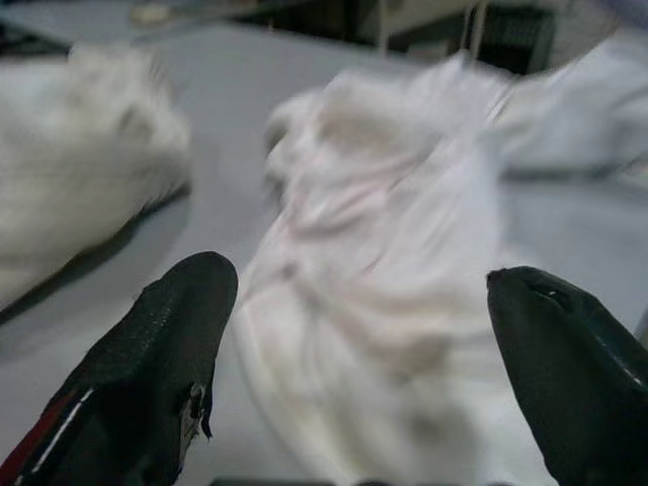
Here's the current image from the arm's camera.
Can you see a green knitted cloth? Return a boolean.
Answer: false
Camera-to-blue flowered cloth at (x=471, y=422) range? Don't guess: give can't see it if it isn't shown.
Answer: can't see it
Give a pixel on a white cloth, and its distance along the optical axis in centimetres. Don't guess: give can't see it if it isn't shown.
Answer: (x=385, y=303), 16.8 cm
